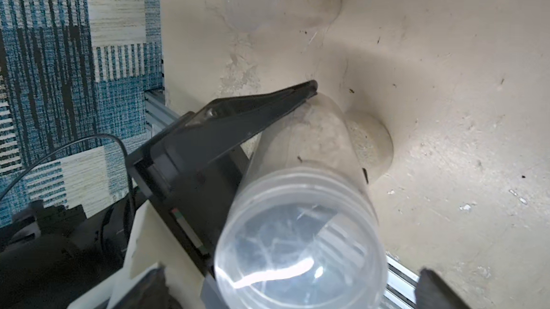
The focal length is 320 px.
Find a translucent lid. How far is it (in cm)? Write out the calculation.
Pixel: (302, 252)
Endpoints: (217, 281), (377, 234)
Size in the image = sqrt((377 - 217)**2 + (281 - 234)**2) = 167 px
Physical size ~ 5.0 cm
Distance from the camera = focal length * physical size / size in the image = 320 * 5.0 / 167 = 9.6 cm
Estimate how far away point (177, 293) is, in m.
0.113
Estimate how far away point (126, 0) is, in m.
0.656
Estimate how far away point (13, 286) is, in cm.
14.8
